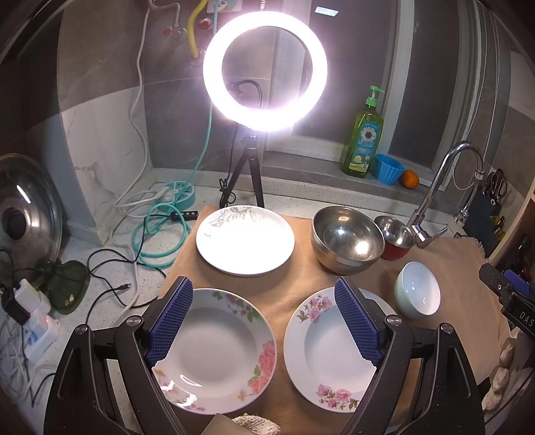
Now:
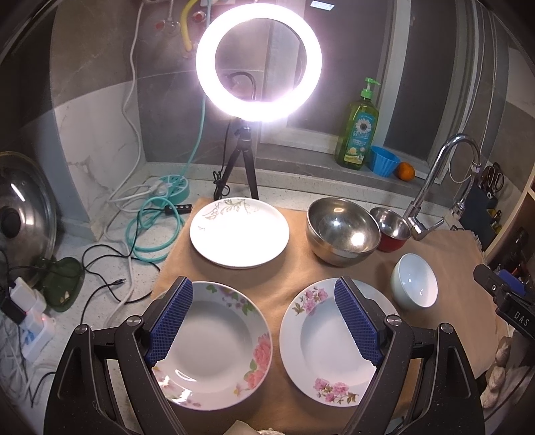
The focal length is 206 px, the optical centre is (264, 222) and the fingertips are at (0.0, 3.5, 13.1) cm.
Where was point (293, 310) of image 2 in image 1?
[297, 318]
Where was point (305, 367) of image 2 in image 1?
[309, 373]
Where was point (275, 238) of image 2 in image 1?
[280, 246]
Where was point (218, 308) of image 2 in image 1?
[224, 314]
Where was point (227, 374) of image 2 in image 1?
[231, 379]
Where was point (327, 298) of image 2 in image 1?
[331, 306]
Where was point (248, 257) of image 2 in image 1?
[253, 264]
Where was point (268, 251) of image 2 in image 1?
[273, 258]
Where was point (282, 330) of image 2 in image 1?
[286, 337]
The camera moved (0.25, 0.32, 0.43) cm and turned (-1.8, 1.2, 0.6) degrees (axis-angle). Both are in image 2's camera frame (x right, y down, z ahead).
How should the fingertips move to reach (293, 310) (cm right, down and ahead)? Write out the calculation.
Match in image 1: (297, 318)
Lens distortion: small
Without the rotation = (297, 318) rotated by (1.8, -1.2, -0.6) degrees = (293, 310)
Shift in x = 293 - 293 = 0 px, too small to triangulate
Estimated depth: about 26.4 cm
Right of the camera: about 4.0 cm
Down from the camera: about 12.2 cm
Offset = (right, down, depth) - fingertips = (4.0, 12.2, 26.4) - (0.0, 3.5, 13.1) = (4.0, 8.7, 13.3) cm
Between the fingers? no
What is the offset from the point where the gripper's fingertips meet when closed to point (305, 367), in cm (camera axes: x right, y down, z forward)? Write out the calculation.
Match in image 1: (309, 373)
Lens distortion: too large to triangulate
Estimated depth: about 20.7 cm
Right of the camera: about 5.1 cm
Down from the camera: about 18.1 cm
Offset = (right, down, depth) - fingertips = (5.1, 18.1, 20.7) - (0.0, 3.5, 13.1) = (5.1, 14.6, 7.6) cm
Between the fingers? no
